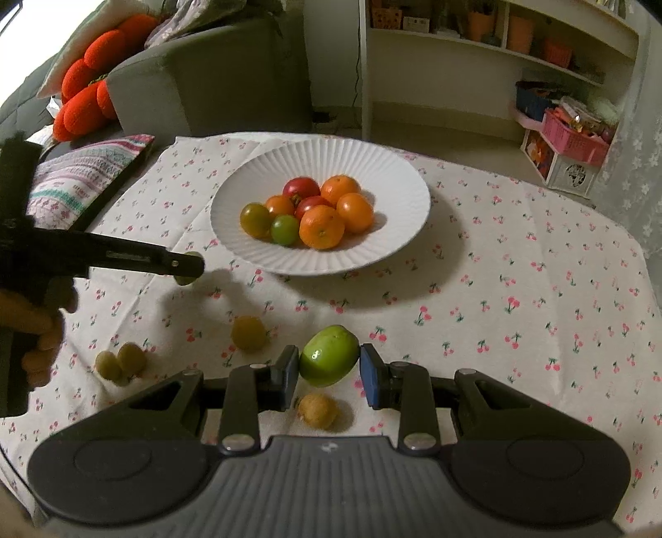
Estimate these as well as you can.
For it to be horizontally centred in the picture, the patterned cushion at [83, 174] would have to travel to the right.
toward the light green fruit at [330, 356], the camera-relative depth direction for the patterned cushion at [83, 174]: closer
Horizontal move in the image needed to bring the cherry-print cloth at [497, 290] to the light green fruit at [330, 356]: left.
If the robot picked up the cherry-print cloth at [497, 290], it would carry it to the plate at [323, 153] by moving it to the left in the frame.
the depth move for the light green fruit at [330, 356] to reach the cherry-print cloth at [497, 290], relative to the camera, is farther
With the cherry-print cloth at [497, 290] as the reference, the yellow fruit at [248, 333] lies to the left in the picture.
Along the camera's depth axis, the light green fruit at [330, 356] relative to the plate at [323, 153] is closer.
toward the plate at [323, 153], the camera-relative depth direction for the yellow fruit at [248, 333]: farther
